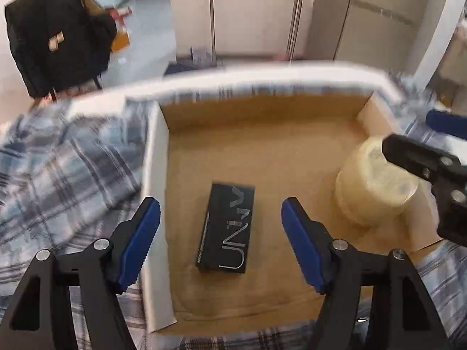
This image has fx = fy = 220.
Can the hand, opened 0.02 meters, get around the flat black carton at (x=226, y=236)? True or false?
False
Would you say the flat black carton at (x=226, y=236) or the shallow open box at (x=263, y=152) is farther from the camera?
The shallow open box
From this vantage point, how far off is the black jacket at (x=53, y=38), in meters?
0.800 meters
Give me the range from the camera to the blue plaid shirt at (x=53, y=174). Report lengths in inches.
7.1 inches
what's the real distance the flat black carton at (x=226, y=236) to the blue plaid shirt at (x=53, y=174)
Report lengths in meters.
0.185 meters
